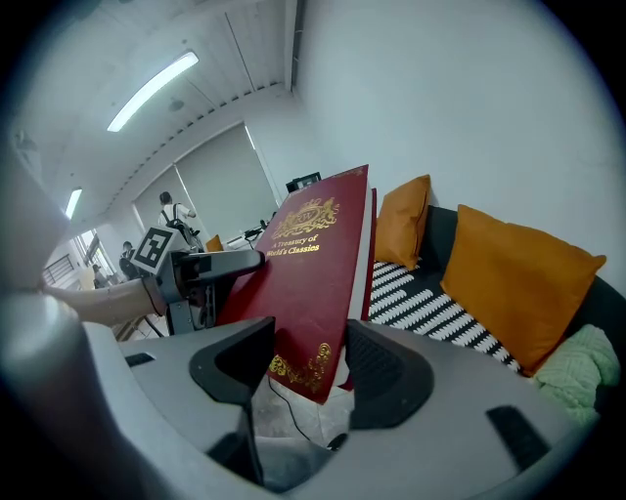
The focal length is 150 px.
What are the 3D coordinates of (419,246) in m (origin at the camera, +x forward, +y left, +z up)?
(0.656, -0.528, 0.012)

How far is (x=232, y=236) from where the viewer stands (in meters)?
2.966

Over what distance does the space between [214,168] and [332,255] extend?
3.384 metres

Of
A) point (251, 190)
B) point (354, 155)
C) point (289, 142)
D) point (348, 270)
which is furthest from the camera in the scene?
point (251, 190)

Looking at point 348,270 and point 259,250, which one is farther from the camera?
point 259,250

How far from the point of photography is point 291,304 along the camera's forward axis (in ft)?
0.356

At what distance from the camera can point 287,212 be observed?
6.65 inches

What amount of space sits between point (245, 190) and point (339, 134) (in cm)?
205.9

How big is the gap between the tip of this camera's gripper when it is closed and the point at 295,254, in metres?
0.054

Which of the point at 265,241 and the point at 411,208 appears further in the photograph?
the point at 411,208

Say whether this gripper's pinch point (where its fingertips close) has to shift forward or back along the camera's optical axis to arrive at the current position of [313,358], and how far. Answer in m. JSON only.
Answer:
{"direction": "back", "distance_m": 0.023}

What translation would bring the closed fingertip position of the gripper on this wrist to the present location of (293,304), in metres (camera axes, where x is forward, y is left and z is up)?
(0.001, 0.008, 0.011)

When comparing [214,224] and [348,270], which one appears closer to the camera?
[348,270]

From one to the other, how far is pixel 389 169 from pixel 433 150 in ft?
1.352

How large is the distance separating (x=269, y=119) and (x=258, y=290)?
121.94 inches

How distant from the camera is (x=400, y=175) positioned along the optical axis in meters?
0.861

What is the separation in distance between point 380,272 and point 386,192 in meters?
0.703

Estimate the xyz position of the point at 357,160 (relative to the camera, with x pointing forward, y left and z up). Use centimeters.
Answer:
(130.8, -42.9, 87.1)

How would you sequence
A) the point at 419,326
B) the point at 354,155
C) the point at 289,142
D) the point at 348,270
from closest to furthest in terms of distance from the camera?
the point at 348,270
the point at 419,326
the point at 354,155
the point at 289,142

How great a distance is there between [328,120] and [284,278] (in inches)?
82.08

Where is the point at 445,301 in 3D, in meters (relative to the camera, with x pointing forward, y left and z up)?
(0.494, -0.563, -0.225)

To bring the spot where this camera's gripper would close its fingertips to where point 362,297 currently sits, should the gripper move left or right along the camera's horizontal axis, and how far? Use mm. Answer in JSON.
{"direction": "right", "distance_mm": 45}

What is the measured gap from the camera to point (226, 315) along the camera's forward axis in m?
0.127

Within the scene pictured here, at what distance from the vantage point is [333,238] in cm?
12.2

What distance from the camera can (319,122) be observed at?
172.0 cm

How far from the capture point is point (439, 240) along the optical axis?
24.80 inches

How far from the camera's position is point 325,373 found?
0.075 meters
